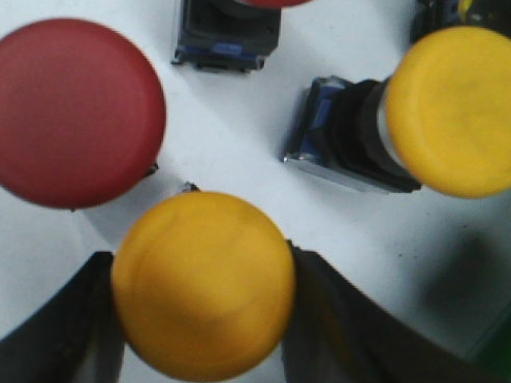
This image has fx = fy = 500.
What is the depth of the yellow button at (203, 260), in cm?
10.1
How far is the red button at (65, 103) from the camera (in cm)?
9.8
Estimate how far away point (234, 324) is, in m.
0.103
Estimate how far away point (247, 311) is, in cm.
10.4
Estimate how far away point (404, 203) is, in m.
0.189
